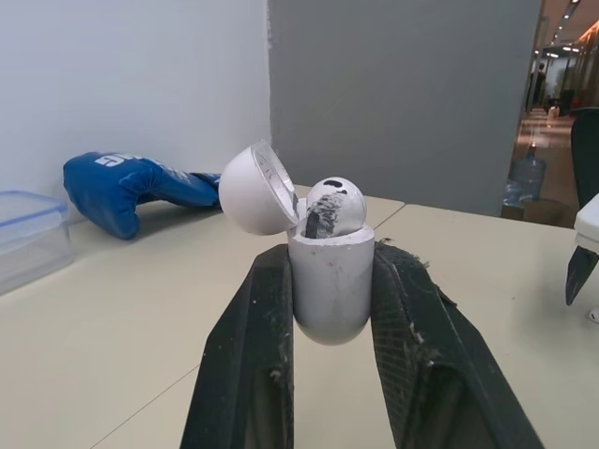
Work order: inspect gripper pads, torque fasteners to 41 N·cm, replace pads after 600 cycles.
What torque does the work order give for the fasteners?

41 N·cm

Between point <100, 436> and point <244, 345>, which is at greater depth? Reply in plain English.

It would be point <100, 436>.

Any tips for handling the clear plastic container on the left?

Grip the sides gently; don't squeeze hard.

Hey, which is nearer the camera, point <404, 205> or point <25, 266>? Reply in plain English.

Pretty sure it's point <25, 266>.

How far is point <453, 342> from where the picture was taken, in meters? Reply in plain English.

I'd estimate 0.061 m.

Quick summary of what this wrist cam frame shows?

A dark two-fingered gripper holds a small open white case, apparently for earbuds, above a pale tabletop with a blue padded item and a clear plastic container behind it.

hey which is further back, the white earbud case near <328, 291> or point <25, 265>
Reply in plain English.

Point <25, 265> is the farther one.

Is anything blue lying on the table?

Yes, there's a shiny blue padded item towards the back.

